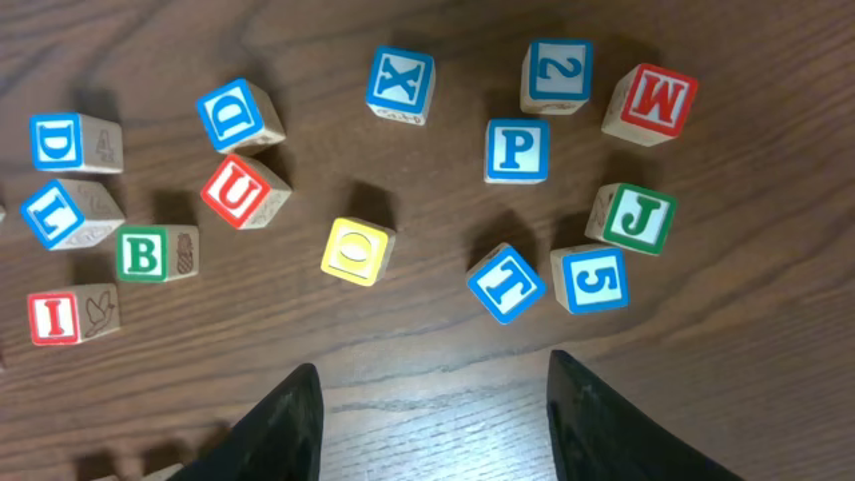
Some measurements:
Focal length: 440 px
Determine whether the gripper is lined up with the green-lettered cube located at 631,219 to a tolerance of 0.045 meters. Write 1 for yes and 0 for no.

0

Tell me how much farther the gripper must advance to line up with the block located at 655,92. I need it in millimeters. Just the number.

149

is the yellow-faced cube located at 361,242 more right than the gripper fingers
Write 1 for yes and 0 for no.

0

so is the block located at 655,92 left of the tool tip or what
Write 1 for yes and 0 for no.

0

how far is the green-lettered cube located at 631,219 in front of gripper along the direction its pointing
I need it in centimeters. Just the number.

12.8

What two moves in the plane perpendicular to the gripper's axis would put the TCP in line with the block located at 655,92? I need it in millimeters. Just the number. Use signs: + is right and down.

112, -49

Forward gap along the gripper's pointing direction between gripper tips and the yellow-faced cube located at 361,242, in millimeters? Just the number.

133

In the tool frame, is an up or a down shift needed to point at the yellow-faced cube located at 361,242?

down

